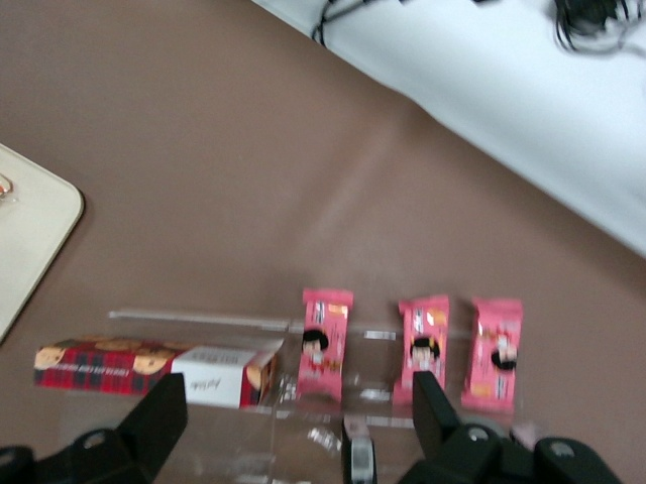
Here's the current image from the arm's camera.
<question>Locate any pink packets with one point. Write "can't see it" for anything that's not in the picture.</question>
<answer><325, 344></answer>
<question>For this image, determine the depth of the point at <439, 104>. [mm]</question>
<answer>514</answer>
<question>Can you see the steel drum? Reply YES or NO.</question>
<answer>NO</answer>
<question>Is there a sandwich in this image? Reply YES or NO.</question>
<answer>NO</answer>
